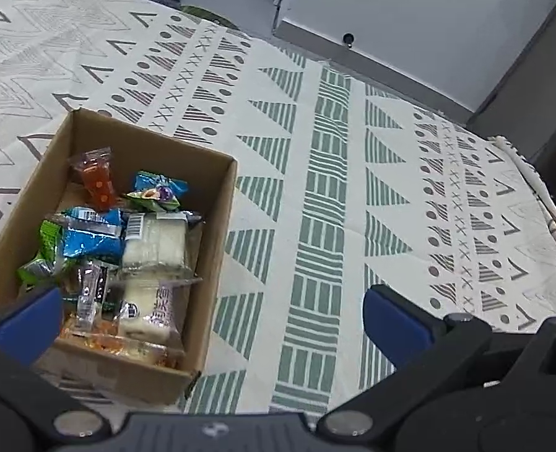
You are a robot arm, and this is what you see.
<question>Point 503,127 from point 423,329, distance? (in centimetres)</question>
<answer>174.9</answer>
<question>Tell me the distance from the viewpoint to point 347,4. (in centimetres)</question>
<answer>155.9</answer>
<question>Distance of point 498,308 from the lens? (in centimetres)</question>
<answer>55.6</answer>
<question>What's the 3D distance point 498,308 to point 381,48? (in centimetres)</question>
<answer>136.4</answer>
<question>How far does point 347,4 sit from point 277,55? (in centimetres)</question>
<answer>104.8</answer>
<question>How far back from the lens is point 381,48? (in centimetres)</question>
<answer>166.4</answer>
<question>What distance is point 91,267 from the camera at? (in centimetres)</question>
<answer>32.1</answer>
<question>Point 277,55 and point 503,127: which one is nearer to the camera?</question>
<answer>point 277,55</answer>
